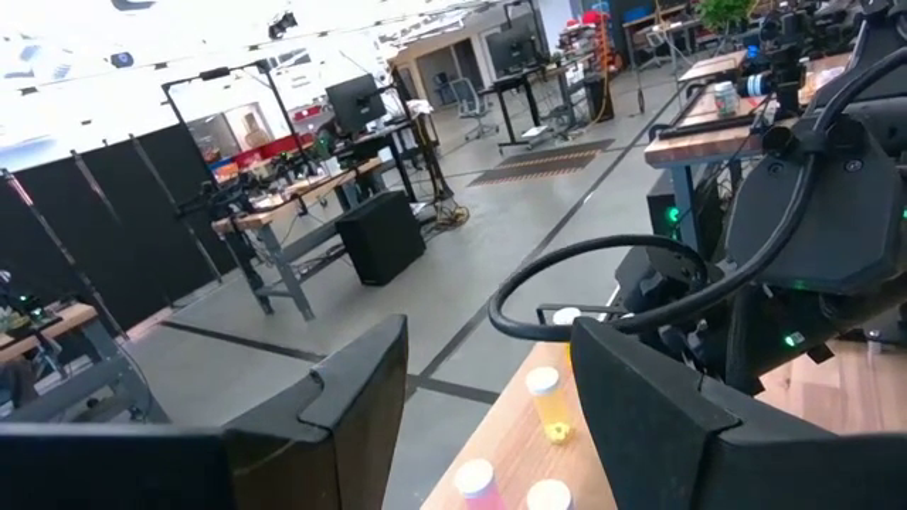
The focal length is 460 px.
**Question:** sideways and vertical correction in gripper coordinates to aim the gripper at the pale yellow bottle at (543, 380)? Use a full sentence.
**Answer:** Aligning the claw with the pale yellow bottle at (543, 380) in gripper coordinates takes 6.0 cm to the right and 16.5 cm down.

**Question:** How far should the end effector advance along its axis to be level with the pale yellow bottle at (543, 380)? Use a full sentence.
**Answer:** Along the tool axis, the pale yellow bottle at (543, 380) sits beyond the tool tip by 22.1 cm.

